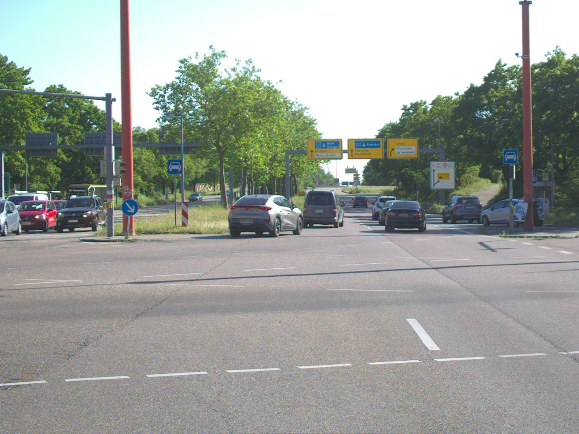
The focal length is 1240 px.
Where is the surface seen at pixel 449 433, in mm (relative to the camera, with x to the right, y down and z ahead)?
(1058, 1426, 8213)

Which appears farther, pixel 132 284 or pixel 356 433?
pixel 132 284

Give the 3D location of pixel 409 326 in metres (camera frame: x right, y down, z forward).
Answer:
(1.44, 1.30, 14.84)

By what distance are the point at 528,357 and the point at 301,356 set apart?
7.32 feet

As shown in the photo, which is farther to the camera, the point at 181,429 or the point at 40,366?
the point at 40,366

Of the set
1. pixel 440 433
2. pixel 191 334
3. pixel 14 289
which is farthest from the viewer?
pixel 14 289

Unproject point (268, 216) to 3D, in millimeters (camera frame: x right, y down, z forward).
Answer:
(-775, -1, 45572)

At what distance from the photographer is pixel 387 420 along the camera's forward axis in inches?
344

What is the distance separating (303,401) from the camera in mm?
9599

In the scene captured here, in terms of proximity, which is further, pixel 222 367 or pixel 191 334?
pixel 191 334

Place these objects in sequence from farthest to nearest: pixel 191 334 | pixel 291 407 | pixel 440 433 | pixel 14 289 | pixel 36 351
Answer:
pixel 14 289 → pixel 191 334 → pixel 36 351 → pixel 291 407 → pixel 440 433

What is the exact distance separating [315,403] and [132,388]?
1712 mm

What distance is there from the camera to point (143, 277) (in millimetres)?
23398

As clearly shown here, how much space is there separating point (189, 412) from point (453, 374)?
293cm

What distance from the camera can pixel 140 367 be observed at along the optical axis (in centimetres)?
1158

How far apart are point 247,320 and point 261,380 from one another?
4.97 m

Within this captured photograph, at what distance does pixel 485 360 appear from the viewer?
39.0 ft

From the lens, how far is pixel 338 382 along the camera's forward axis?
10.5 meters

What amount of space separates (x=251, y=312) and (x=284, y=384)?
5.98 meters

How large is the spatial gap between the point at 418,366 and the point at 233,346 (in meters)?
2.26

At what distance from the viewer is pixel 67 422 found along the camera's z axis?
8.78 meters

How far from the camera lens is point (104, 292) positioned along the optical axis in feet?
64.5

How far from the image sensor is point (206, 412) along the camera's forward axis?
9.16 metres
